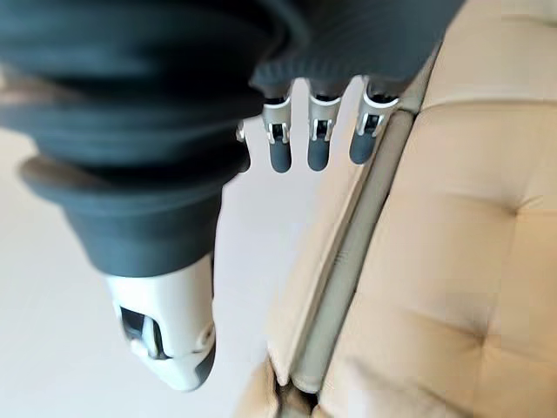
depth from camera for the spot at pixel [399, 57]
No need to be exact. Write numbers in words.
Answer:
Three inches
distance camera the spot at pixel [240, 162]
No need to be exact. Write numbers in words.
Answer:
Three inches
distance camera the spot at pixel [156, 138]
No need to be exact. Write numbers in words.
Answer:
Two inches
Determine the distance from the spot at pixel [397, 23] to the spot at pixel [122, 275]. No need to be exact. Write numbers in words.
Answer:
Three inches
